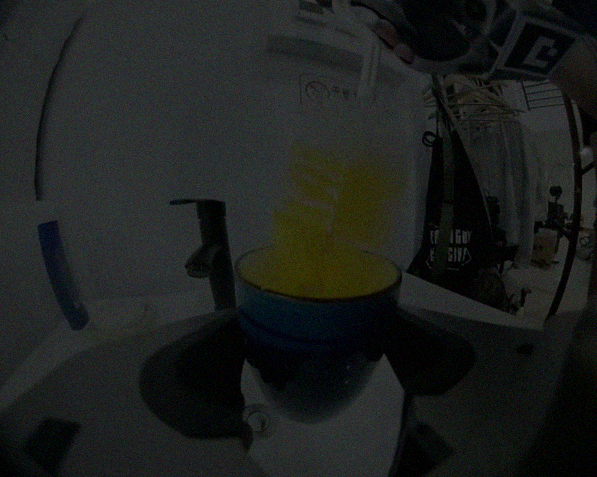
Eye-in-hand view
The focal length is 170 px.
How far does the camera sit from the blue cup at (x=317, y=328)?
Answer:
67 mm
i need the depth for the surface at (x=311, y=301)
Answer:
65 mm
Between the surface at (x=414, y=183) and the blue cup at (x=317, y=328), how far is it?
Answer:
536 mm
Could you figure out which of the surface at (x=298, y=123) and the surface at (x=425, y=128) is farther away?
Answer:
The surface at (x=425, y=128)
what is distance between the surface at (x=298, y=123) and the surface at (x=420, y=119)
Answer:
410 mm
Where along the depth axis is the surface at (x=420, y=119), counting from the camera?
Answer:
392 mm
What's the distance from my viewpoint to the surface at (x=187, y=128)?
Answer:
273 mm
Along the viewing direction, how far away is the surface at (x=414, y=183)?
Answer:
432 mm
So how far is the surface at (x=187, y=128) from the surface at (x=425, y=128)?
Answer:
658 mm
